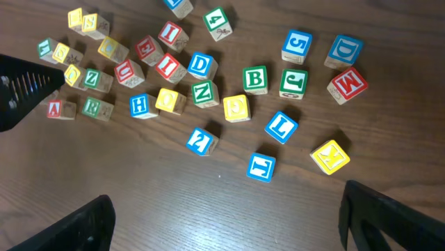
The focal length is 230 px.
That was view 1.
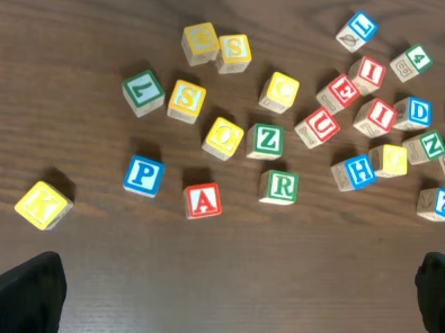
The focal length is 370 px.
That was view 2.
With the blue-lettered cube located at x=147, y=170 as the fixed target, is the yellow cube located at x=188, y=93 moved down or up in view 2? down
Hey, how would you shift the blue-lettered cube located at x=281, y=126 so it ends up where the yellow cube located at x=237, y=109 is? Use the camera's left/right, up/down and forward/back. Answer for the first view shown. left 53 millimeters, up 22 millimeters and forward 17 millimeters
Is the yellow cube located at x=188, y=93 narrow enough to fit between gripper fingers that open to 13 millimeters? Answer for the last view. no
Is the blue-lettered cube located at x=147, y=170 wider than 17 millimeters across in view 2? yes
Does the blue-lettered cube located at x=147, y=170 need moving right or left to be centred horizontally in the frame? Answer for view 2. right
